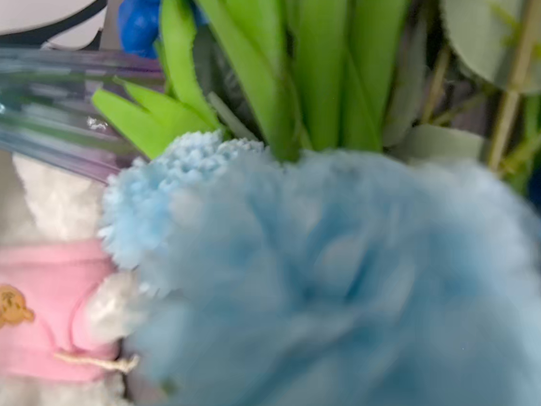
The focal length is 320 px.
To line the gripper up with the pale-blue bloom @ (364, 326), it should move 15 millimeters right and 33 millimeters up.
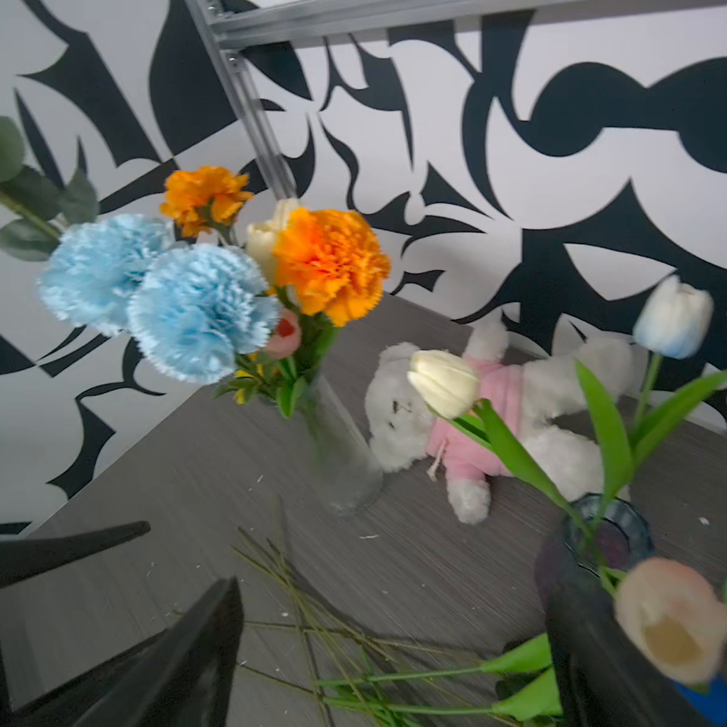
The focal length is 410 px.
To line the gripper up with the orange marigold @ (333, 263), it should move 49 millimeters left and 30 millimeters up.
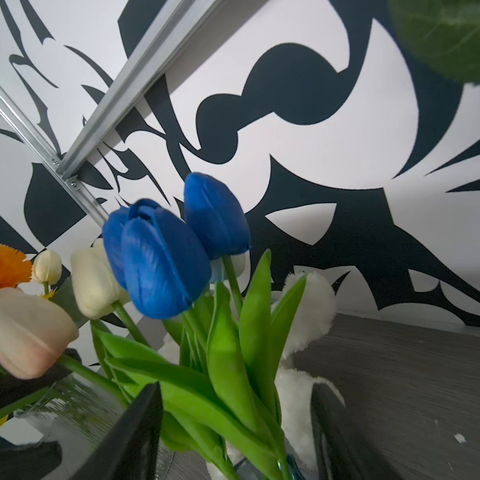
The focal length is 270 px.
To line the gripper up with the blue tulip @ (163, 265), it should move 32 millimeters left and 35 millimeters up.
